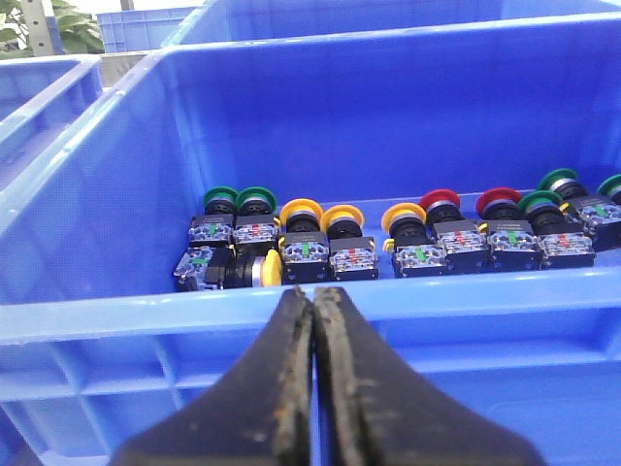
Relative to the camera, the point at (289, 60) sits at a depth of 393 millimeters.
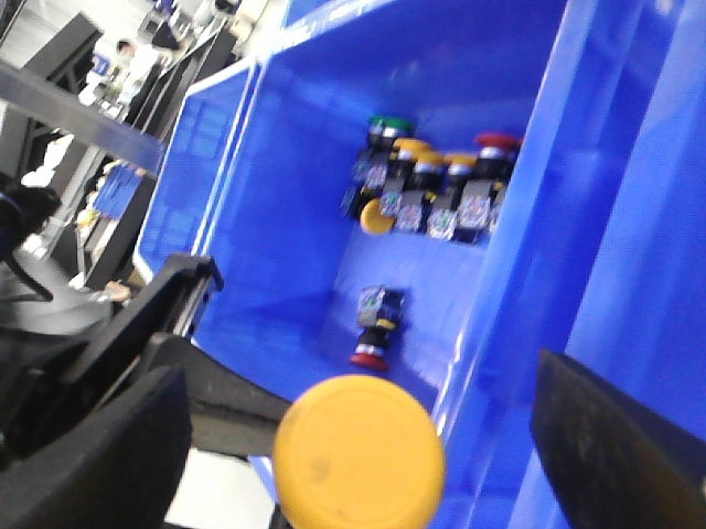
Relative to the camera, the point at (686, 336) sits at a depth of 170 millimeters.
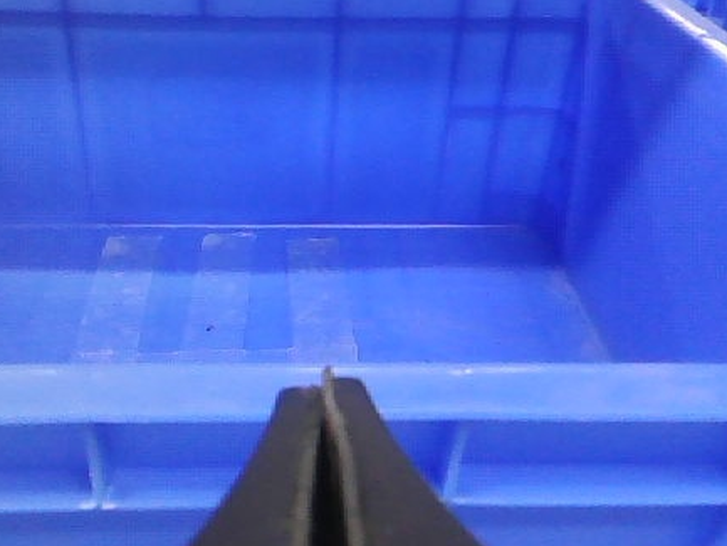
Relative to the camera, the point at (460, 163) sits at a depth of 461 millimeters.
